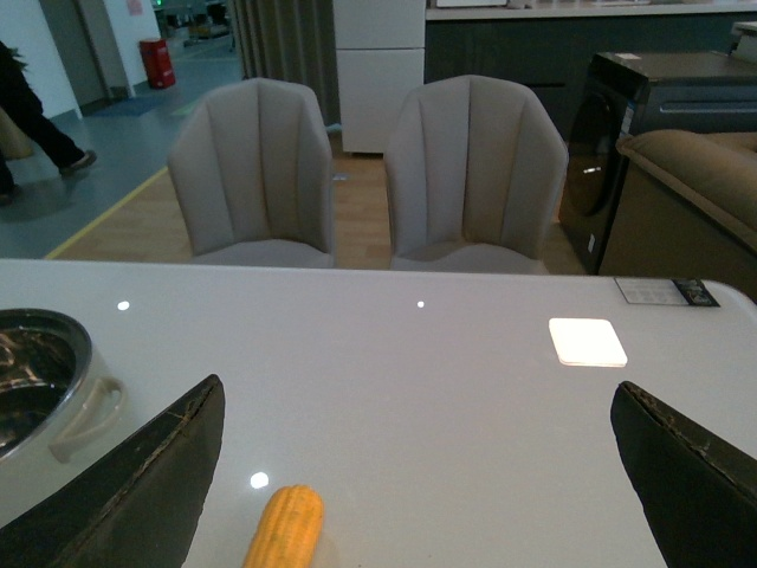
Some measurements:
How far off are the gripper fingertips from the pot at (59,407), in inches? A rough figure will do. 15in
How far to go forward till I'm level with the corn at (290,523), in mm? 157mm
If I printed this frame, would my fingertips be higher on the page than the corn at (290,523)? Yes
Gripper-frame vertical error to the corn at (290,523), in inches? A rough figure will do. Down: 11in
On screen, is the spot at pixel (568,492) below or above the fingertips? Below
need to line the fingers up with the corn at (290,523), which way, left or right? Left
